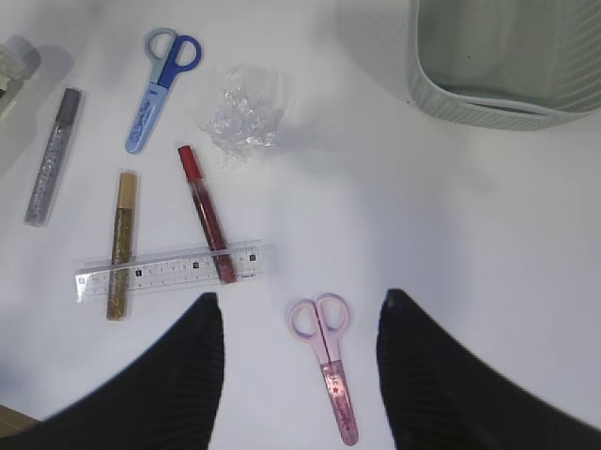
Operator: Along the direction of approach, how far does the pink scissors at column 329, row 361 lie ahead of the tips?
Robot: Looks like 8 inches.
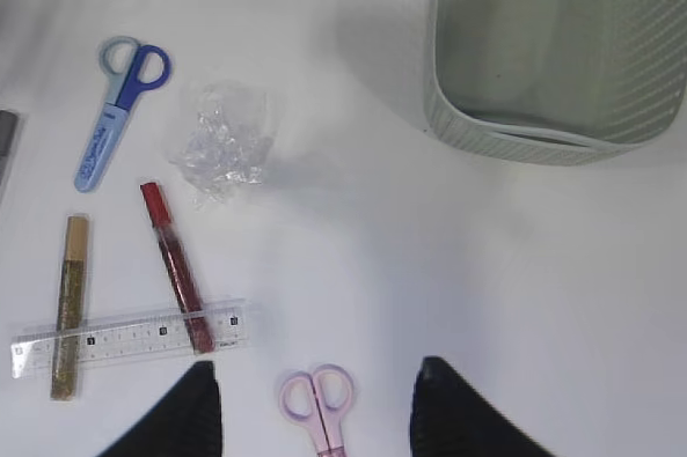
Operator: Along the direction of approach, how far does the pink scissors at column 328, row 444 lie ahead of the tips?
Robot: Looks like 8 inches.
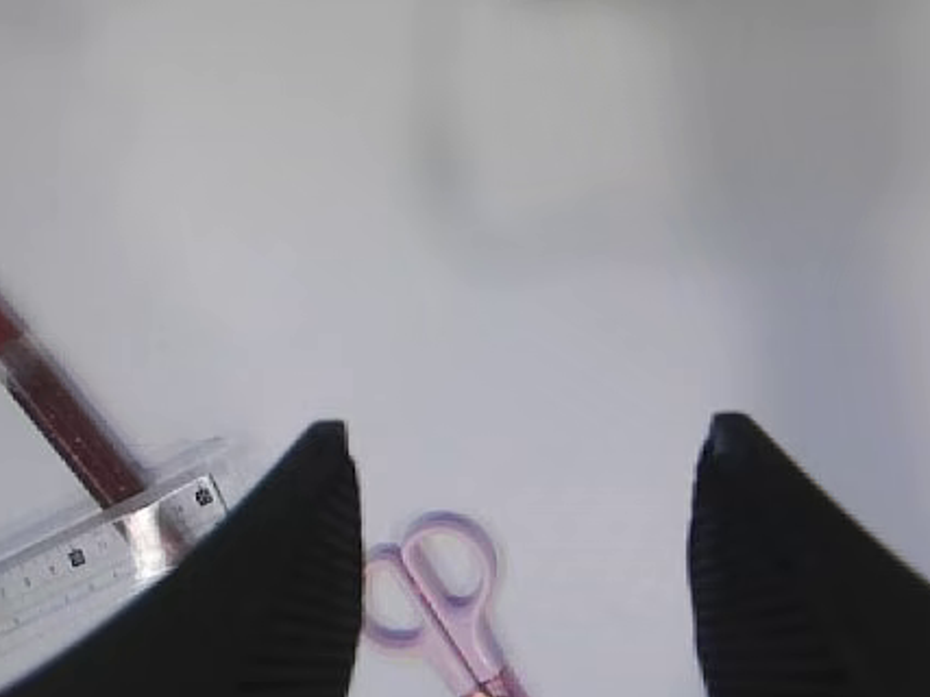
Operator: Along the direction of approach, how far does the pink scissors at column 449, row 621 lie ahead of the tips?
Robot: Looks like 7 inches.
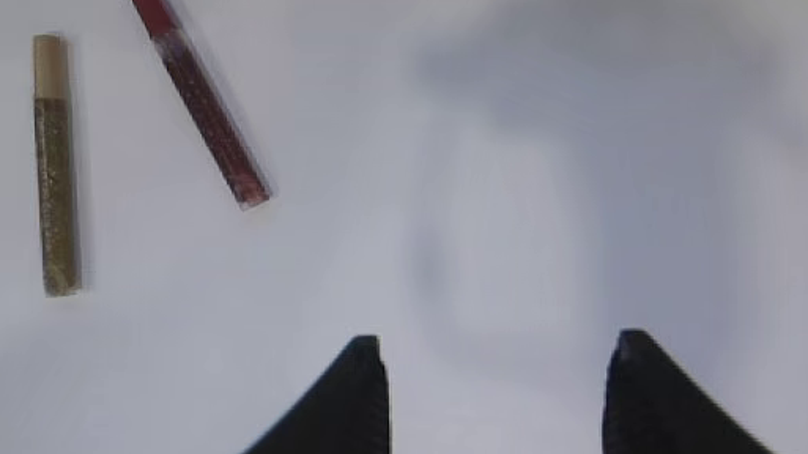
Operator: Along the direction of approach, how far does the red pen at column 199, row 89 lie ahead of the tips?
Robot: Looks like 11 inches.
